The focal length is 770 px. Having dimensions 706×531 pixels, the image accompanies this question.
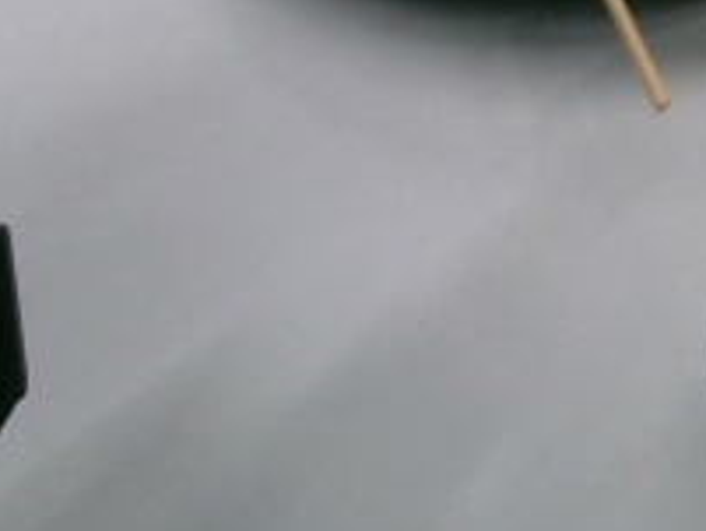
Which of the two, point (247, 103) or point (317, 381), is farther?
point (247, 103)

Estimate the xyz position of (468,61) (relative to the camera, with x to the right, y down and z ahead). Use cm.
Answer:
(2.6, -4.6, 17.0)

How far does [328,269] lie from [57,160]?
5.9 centimetres

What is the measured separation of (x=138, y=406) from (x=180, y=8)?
9.4 cm

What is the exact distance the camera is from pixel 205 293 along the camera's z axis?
139mm

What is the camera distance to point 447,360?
5.45 inches

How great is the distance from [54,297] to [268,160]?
49 millimetres

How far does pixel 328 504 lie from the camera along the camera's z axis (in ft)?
0.408

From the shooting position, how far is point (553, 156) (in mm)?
161

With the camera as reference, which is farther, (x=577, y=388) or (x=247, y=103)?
(x=247, y=103)

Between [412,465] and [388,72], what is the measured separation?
0.277ft

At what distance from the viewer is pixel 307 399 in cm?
13.2

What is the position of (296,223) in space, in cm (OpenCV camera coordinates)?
(-1.1, -0.8, 14.7)

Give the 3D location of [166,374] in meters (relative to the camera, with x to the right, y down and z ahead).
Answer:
(-0.032, 0.019, 0.131)

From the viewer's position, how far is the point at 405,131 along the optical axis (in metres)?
0.160

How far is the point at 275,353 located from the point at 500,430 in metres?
0.040

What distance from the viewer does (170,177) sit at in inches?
5.88

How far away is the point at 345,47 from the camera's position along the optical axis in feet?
0.557

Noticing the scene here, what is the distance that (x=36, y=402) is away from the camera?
12.7 cm

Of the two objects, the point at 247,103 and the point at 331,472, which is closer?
the point at 331,472

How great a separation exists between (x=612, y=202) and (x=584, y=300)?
0.079 ft
